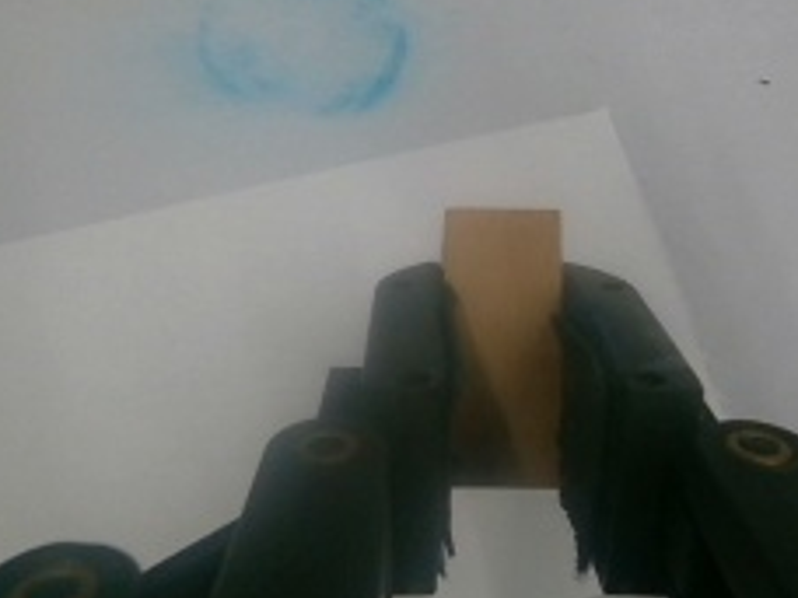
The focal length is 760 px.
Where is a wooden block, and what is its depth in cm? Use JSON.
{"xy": [502, 246], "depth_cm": 10.0}
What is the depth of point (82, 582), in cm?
6.0
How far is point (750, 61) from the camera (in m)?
0.188
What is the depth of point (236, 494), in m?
0.149
